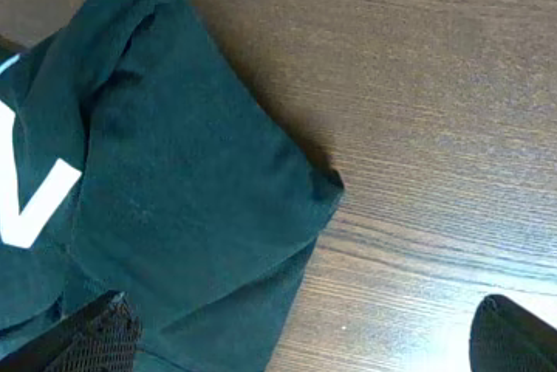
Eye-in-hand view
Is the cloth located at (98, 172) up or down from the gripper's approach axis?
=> down
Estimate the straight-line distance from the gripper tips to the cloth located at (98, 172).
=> ~19.5 cm
